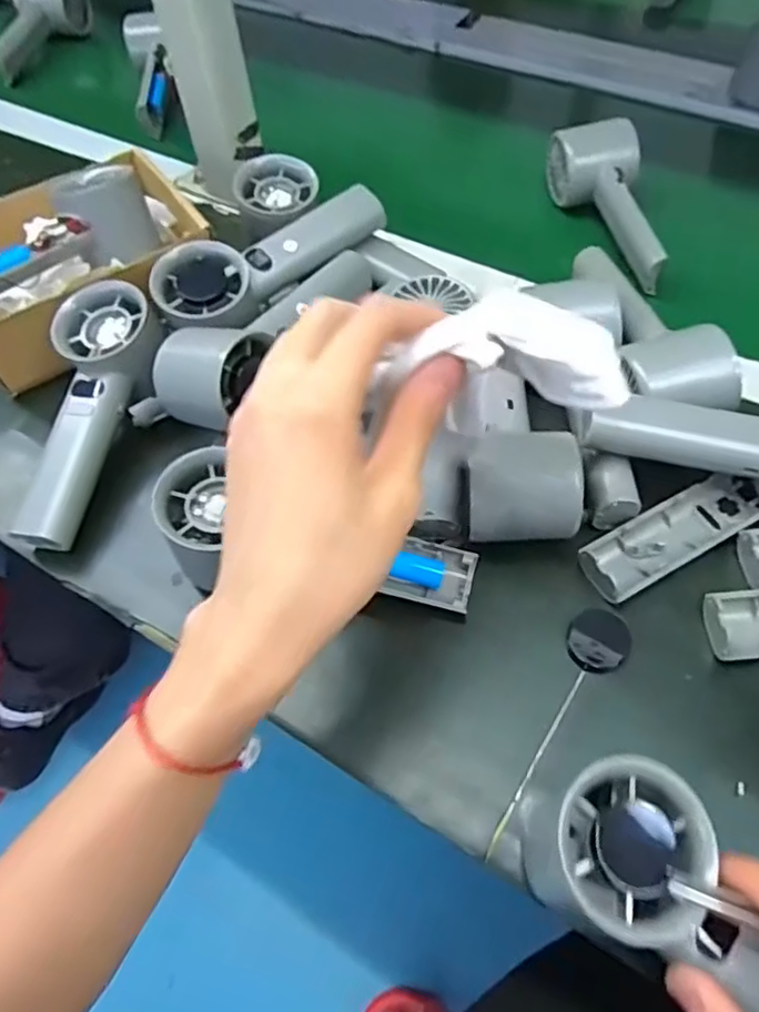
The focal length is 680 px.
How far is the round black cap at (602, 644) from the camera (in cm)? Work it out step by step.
Edge pixels: (565, 640), (631, 640)
Physical size ≈ 3.3 cm
Apparent size = 631 - 565 = 66 px
Distance from the camera = focal length * physical size / apparent size = 680 * 3.3 / 66 = 34.0 cm
